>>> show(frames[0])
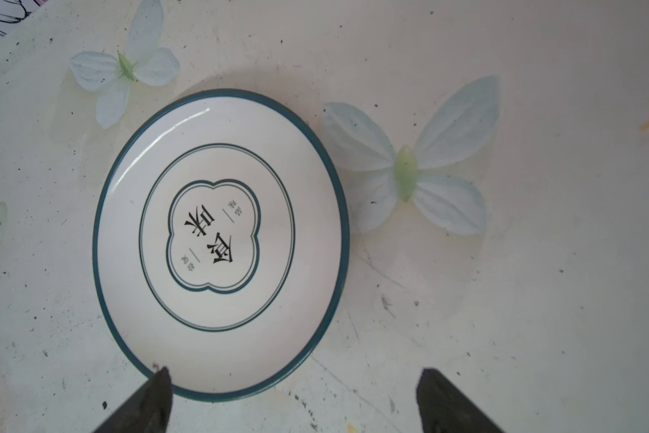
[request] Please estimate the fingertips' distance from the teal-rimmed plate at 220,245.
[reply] 11.9 cm
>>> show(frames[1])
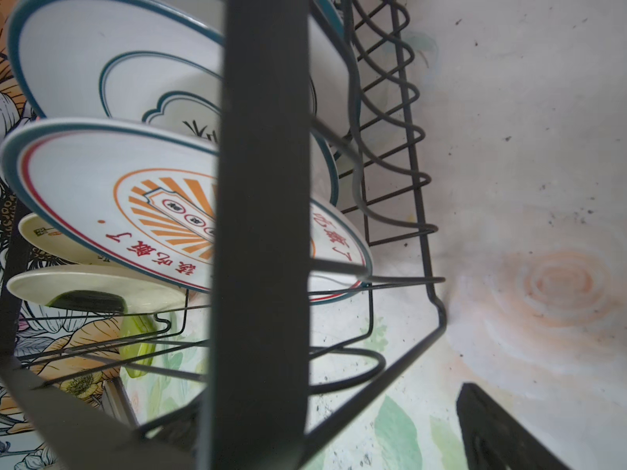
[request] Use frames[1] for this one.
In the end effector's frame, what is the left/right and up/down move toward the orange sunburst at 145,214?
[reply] 10.5 cm to the left / 3.8 cm up
